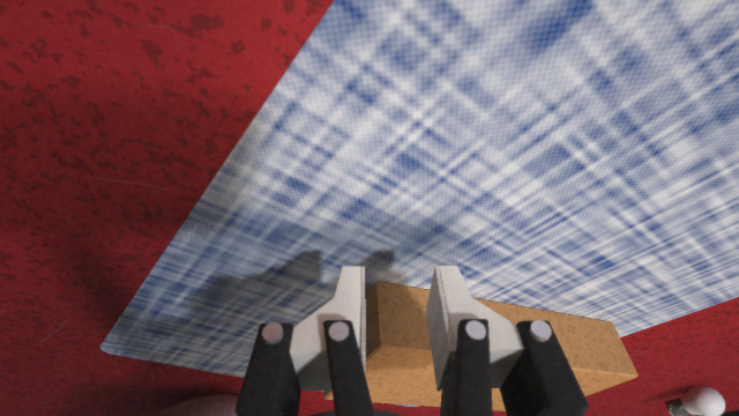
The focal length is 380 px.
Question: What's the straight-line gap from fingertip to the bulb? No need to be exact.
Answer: 30 cm

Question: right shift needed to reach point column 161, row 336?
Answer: No

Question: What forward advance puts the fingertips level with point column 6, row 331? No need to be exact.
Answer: 2 cm

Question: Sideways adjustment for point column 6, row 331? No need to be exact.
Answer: Left 17 cm

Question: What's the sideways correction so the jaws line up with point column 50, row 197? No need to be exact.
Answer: Left 10 cm

